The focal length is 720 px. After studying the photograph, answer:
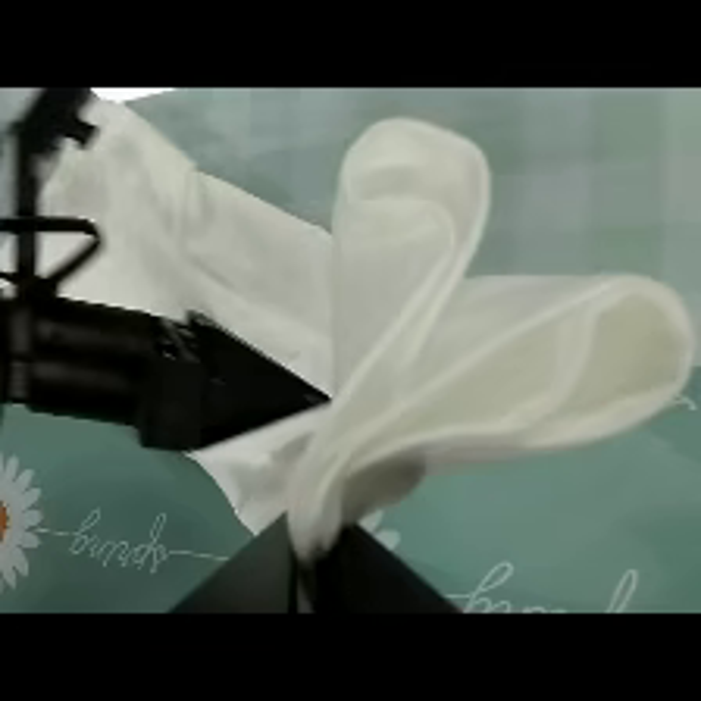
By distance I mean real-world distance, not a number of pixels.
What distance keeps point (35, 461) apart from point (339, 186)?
0.336 meters

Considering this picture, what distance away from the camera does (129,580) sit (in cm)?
53.7

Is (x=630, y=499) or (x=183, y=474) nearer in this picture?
(x=630, y=499)

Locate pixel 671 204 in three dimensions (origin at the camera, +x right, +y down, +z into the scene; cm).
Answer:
(19.7, -9.9, 38.8)

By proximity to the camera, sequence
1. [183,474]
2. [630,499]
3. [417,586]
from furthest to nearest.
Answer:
[183,474]
[630,499]
[417,586]

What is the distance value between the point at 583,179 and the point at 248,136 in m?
0.246

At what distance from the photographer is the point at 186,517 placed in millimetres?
520

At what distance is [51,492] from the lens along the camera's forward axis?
1.923ft

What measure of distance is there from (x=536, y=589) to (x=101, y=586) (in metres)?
0.324

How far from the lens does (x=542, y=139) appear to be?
1.392ft

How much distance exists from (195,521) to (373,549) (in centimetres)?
36.7

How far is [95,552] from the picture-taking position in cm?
55.6

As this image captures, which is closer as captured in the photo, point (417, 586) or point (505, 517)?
point (417, 586)

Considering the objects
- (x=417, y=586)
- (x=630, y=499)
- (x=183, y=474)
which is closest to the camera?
(x=417, y=586)

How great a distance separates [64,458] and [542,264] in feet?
1.299

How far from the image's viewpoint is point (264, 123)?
529 mm

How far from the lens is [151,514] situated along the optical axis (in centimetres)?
53.5

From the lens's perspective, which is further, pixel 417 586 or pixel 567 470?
pixel 567 470

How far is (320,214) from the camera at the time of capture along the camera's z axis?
50.0 cm

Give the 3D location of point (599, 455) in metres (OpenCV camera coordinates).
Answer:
(0.162, 0.036, 0.394)

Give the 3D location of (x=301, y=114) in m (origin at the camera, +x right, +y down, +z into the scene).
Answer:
(-0.002, -0.197, 0.514)

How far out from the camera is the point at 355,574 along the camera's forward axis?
5.87 inches

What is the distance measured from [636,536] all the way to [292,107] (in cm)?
36.4
